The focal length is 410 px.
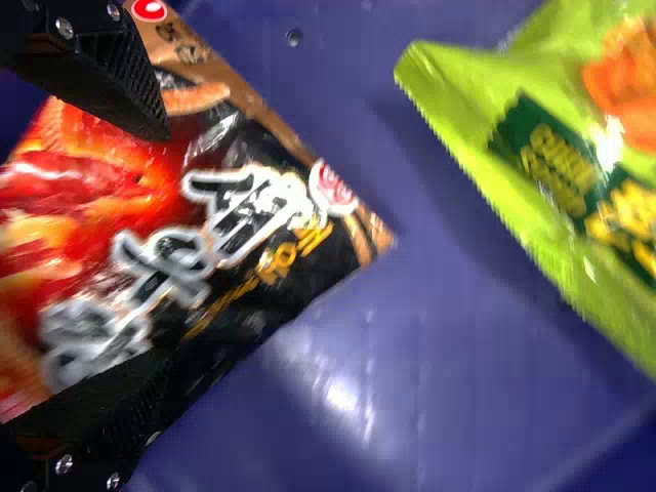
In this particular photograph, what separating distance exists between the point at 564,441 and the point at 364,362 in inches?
4.02

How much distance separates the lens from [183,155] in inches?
7.09

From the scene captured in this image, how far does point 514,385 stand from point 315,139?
6.22 inches

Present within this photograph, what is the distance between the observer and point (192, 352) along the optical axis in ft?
0.606

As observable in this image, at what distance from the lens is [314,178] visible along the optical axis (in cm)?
19.1

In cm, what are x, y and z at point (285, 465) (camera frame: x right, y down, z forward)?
(-2.3, 11.1, 20.0)

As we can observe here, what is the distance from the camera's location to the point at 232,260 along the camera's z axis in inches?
7.21

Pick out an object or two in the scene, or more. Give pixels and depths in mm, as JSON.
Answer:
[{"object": "black-and-red snack bag", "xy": [155, 236], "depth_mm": 178}]

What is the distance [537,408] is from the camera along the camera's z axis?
194 mm

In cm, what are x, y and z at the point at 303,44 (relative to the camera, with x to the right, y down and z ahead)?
(-1.5, -10.5, 21.2)

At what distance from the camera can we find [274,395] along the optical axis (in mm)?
203

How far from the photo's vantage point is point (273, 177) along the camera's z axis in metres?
0.186

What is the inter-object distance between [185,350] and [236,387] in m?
0.036

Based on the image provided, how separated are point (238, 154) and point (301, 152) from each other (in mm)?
30

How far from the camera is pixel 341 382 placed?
20.2cm
